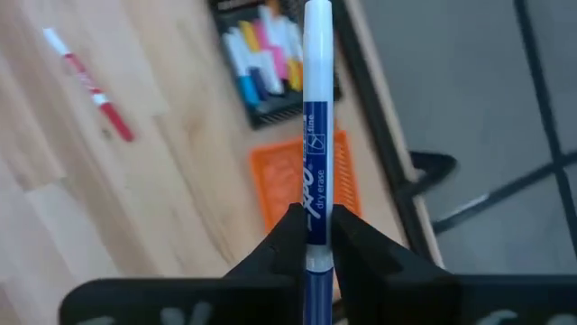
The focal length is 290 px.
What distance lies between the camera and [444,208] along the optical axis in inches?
57.15

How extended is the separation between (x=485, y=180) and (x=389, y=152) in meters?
1.412

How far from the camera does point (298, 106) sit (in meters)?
0.345

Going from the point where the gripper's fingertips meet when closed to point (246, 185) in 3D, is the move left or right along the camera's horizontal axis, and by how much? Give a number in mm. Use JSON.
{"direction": "left", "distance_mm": 64}

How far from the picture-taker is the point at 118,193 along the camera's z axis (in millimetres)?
335

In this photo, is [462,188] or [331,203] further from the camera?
[462,188]

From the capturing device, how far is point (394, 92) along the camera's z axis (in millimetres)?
1329

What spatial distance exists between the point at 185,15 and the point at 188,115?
4.45 inches

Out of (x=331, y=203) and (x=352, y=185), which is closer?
(x=331, y=203)

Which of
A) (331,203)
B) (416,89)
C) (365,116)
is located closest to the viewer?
(331,203)

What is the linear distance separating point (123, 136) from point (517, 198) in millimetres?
1886

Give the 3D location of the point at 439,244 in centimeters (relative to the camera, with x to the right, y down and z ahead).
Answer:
(75.2, 40.4, 146.3)

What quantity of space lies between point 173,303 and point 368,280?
4.5 cm

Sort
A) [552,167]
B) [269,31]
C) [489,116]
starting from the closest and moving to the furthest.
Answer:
[269,31] < [489,116] < [552,167]

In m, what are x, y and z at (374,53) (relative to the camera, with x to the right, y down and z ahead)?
(0.114, -0.147, 0.391)

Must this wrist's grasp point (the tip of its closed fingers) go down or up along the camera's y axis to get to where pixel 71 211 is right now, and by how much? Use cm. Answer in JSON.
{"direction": "down", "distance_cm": 3.5}

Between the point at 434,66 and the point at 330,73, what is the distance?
1.495 metres

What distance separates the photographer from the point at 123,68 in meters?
0.325

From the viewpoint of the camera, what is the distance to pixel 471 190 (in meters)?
1.481

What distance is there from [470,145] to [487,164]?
5.90 inches

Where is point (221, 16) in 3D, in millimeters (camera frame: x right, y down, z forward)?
(-79, -170, 339)

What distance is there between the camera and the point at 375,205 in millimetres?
410

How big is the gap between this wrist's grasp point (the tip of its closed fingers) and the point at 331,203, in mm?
14

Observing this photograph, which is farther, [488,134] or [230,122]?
[488,134]

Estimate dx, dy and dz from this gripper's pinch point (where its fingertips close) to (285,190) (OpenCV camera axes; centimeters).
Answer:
(-1.6, 1.4, 24.7)

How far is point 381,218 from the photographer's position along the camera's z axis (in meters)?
0.414

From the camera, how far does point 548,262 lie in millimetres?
1652
